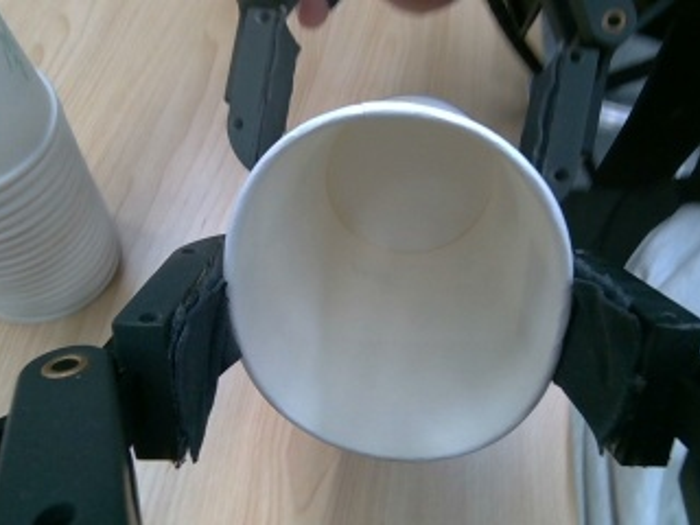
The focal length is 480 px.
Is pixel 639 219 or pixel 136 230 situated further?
pixel 639 219

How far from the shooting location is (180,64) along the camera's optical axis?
314 mm

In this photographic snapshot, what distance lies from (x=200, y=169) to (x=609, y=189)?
0.272 m

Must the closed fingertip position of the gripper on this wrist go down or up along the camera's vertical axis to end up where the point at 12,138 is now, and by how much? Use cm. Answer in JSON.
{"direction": "up", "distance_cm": 4.1}

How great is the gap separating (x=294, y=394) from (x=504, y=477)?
0.551ft

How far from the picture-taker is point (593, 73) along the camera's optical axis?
0.422 ft

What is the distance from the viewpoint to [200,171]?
0.275m

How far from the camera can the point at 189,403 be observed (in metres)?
0.077

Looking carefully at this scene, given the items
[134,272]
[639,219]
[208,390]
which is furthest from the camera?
[639,219]

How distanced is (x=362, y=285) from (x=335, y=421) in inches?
2.24

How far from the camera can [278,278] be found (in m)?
0.113

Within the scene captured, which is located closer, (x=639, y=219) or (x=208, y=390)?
(x=208, y=390)

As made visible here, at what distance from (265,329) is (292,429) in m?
0.133

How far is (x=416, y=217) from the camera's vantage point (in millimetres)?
159

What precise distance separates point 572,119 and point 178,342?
4.55 inches

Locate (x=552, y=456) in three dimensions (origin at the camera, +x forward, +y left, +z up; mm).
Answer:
(233, -98, -94)

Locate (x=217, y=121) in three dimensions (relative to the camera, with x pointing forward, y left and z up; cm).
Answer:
(29.6, 8.4, 8.9)

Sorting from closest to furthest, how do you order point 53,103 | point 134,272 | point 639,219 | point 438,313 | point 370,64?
point 438,313 → point 53,103 → point 134,272 → point 639,219 → point 370,64

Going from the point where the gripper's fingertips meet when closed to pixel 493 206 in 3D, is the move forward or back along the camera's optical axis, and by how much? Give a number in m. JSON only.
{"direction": "forward", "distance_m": 0.030}

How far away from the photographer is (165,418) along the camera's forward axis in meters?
0.073

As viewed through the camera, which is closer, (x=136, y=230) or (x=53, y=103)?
(x=53, y=103)

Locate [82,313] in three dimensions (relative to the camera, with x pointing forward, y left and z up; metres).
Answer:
(0.224, 0.130, -0.025)

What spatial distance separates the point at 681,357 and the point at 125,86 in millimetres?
322

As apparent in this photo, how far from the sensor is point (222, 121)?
296mm

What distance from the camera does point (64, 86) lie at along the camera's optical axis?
0.945 ft

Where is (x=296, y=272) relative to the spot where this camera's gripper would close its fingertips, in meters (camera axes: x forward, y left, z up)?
(0.013, 0.020, -0.001)

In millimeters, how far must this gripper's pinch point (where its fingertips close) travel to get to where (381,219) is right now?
53
